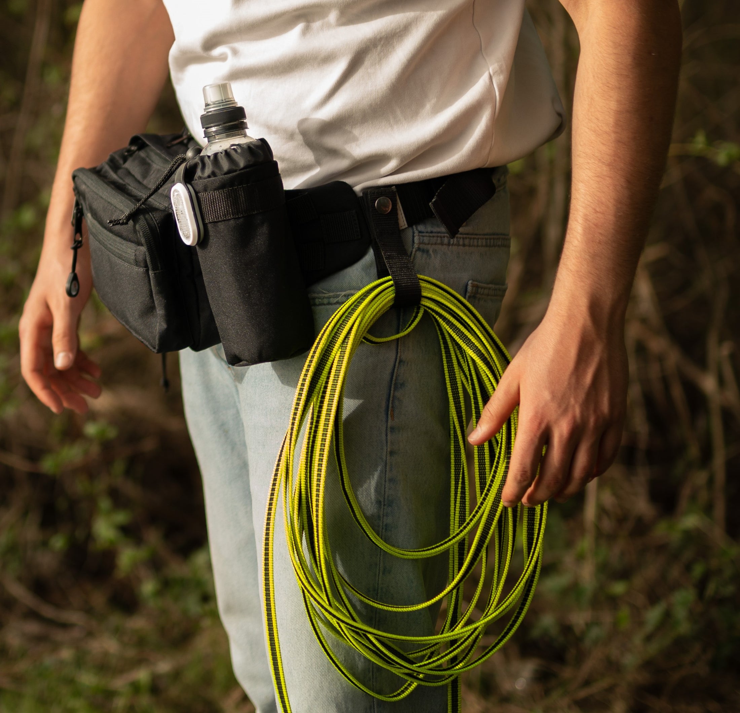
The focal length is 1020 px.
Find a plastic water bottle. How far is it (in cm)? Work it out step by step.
Pixel: (223, 119)
Edges: (218, 83), (226, 149)
Apparent size = sqrt((226 - 218)^2 + (149 - 83)^2) = 66 px
Physical size ≈ 5.5 cm
Distance = focal length * physical size / apparent size = 1020 * 5.5 / 66 = 85.0 cm
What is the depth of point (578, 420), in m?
0.846
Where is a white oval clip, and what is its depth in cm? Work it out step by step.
Pixel: (186, 214)
Edges: (179, 183), (194, 245)
Apparent size = sqrt((194 - 179)^2 + (245 - 183)^2) = 64 px
Physical size ≈ 5.3 cm
Distance = focal length * physical size / apparent size = 1020 * 5.3 / 64 = 84.5 cm
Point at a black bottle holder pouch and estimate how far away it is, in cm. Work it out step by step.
Pixel: (249, 254)
Edges: (228, 150), (271, 361)
Apparent size = sqrt((271 - 228)^2 + (361 - 150)^2) = 215 px
Physical size ≈ 18.2 cm
Distance = focal length * physical size / apparent size = 1020 * 18.2 / 215 = 86.3 cm
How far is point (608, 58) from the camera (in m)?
0.824
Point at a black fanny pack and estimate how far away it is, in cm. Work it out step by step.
Pixel: (242, 244)
Edges: (73, 247), (493, 191)
Apparent size = sqrt((493 - 73)^2 + (247 - 191)^2) = 424 px
Physical size ≈ 37.6 cm
Distance = focal length * physical size / apparent size = 1020 * 37.6 / 424 = 90.5 cm
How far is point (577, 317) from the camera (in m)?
0.844
